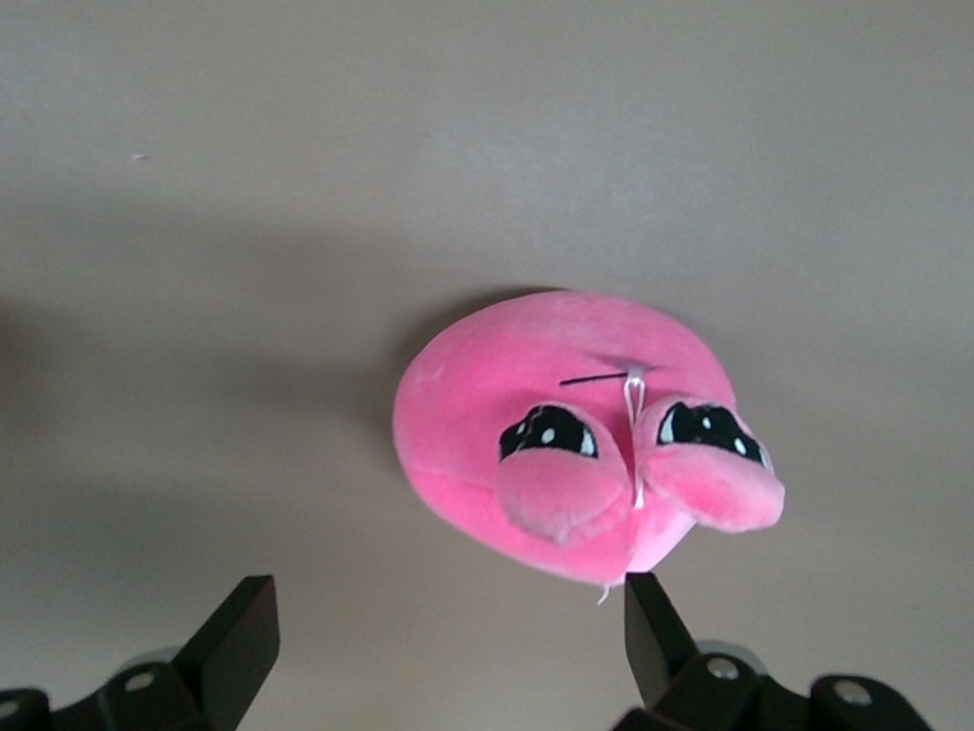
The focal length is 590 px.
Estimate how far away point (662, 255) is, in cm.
37.2
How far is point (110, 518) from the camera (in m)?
0.390
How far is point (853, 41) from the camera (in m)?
0.347
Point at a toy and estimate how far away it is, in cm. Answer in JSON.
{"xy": [502, 411], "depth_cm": 26.1}
